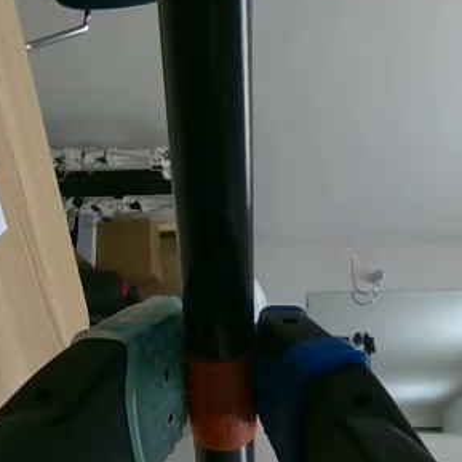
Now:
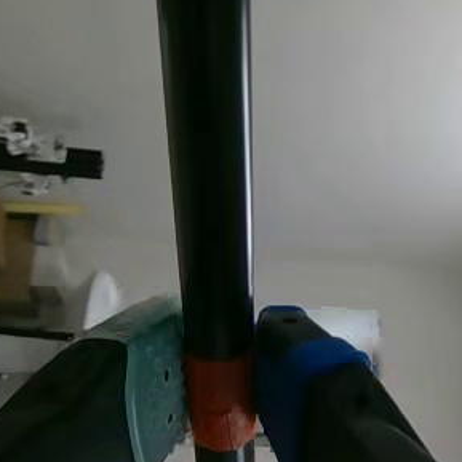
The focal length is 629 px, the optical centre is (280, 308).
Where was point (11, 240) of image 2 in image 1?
[165, 256]
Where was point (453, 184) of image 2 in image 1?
out of view
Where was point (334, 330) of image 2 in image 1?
out of view
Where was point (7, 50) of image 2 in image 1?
[156, 88]
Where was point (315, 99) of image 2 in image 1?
[439, 91]
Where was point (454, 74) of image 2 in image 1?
out of view
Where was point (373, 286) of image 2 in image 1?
out of view
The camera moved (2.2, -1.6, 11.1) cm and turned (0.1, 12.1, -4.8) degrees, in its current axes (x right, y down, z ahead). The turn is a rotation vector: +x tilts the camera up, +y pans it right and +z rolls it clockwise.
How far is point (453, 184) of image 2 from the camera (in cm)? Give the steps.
In image 1: out of view, so can't triangulate
Estimated depth ≈ 212.5 cm
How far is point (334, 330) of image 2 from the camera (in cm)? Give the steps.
In image 1: out of view, so can't triangulate
Estimated depth ≈ 276.3 cm
